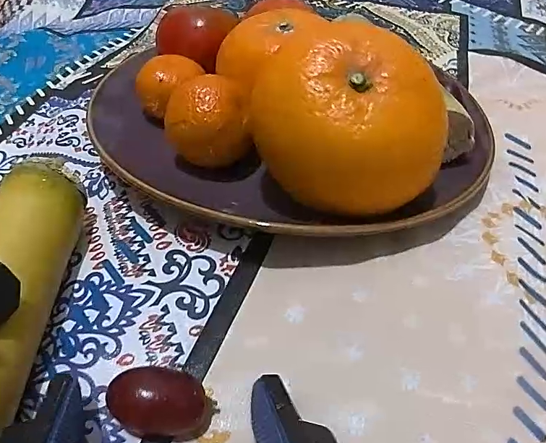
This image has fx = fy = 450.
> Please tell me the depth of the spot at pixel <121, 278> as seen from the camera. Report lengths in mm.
Around 145 mm.
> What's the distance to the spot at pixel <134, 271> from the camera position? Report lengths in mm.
Approximately 148 mm.
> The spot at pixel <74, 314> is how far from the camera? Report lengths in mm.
I'd estimate 134 mm.
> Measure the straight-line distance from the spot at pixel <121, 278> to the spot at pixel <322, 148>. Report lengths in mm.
I'd say 79 mm.
